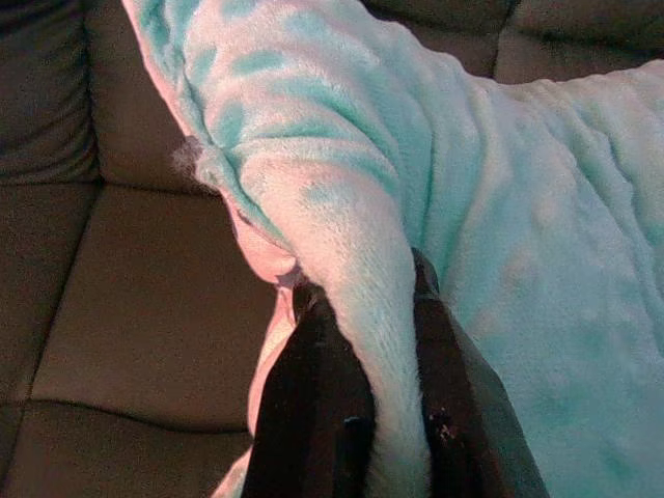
Quick one: depth of pixel (375, 308)?
Approximately 63 millimetres.
Is the gap between the camera and the fabric near (362, 312) smaller than 130 millimetres? Answer yes or no.
Yes.
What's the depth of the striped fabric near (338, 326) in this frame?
Striped fabric not visible.
Is pixel (633, 307) out past 50 millimetres from the camera? Answer yes or no.
Yes.
